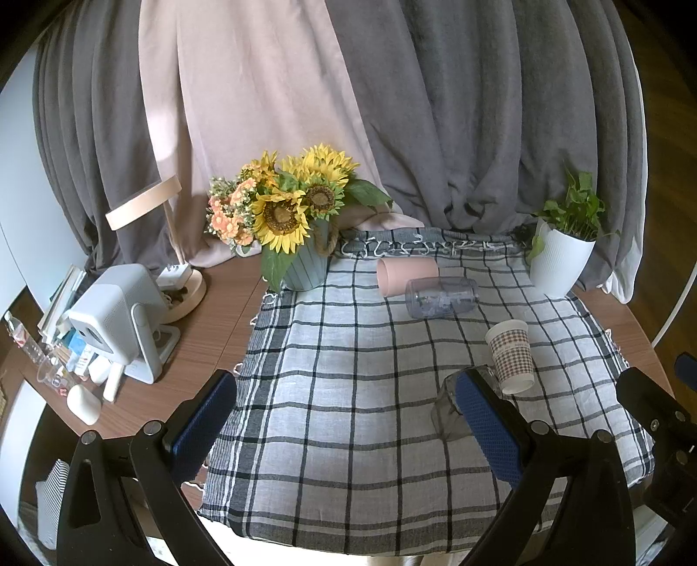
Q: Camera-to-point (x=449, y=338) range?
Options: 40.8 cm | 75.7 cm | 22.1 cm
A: 40.8 cm
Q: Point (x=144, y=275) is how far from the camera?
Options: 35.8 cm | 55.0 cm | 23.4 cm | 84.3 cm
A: 35.8 cm
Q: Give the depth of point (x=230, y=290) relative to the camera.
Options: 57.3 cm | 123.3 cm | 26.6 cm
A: 57.3 cm
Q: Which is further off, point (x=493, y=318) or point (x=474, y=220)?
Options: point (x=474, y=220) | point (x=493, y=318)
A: point (x=474, y=220)
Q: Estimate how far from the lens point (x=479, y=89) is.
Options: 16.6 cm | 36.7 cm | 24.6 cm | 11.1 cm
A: 36.7 cm
